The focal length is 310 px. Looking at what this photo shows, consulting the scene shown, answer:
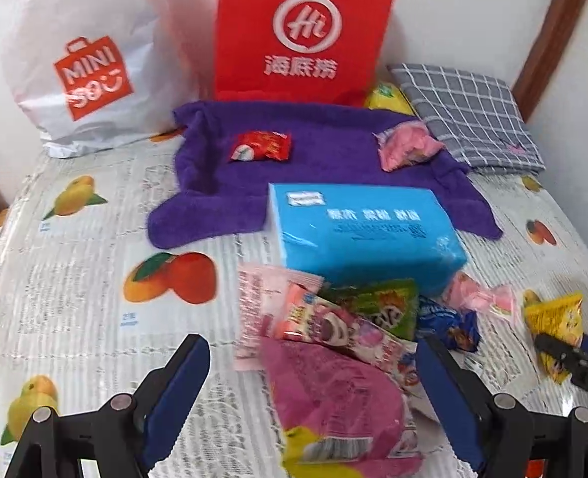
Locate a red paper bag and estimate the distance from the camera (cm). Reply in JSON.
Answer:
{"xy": [304, 19], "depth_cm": 31.3}

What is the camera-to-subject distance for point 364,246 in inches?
8.34

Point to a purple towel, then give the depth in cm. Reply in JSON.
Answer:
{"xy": [318, 149], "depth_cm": 38.4}

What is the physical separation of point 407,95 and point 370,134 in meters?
0.109

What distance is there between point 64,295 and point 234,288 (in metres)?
0.158

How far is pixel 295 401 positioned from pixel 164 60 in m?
0.370

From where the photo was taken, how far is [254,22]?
12.08 inches

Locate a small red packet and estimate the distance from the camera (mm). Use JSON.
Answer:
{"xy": [263, 145], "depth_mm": 340}

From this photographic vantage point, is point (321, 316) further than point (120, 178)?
No

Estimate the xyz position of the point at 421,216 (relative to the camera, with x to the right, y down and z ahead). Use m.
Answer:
(0.105, -0.020, 0.240)

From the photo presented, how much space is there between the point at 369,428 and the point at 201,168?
0.876 feet

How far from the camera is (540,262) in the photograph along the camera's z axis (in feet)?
1.027

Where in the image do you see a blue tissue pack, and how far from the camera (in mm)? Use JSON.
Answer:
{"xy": [363, 224], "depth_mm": 223}

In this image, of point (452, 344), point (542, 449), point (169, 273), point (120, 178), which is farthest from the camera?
point (120, 178)

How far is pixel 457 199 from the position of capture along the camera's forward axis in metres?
0.304

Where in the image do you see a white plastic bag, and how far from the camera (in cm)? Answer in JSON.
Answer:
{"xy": [87, 44], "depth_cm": 23.2}

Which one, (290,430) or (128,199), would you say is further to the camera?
(128,199)

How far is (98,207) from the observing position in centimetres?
28.2

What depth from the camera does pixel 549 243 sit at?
345mm

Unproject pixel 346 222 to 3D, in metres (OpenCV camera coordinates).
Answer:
(0.038, -0.012, 0.223)

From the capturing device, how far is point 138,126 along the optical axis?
0.348 m

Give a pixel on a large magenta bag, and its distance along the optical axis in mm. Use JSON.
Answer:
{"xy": [338, 404], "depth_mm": 134}

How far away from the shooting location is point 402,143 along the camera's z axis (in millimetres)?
364
